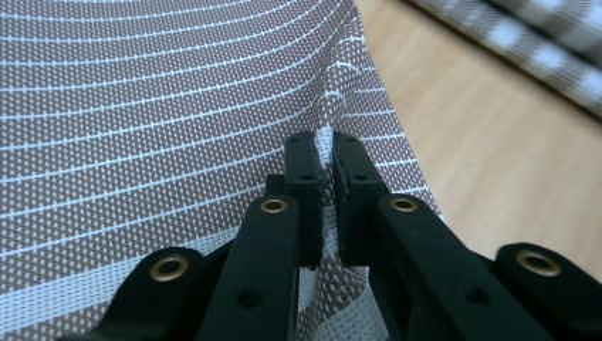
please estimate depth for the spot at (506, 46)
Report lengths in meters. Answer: 0.154 meters
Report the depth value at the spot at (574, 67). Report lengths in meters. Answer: 0.146 meters
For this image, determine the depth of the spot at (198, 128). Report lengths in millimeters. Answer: 122 millimeters
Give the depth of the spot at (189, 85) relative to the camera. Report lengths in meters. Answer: 0.133 meters
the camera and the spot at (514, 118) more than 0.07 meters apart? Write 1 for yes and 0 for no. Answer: 1
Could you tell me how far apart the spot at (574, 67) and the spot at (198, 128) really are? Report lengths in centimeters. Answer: 17.5 centimeters
